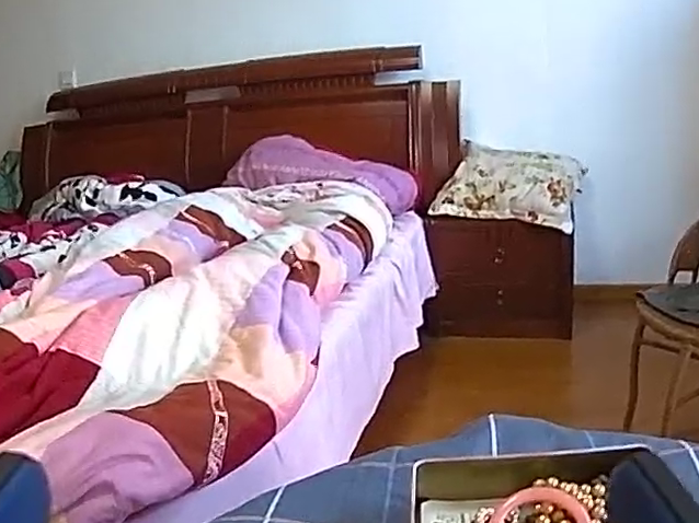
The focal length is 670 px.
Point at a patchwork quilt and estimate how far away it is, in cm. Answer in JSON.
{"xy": [157, 358], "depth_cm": 101.9}
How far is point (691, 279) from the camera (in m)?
1.55
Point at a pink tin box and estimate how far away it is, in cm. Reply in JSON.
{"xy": [449, 486], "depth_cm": 51.8}
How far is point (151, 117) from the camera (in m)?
2.79
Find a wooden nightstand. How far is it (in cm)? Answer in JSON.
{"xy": [504, 278], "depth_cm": 228.8}
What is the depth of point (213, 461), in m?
0.81
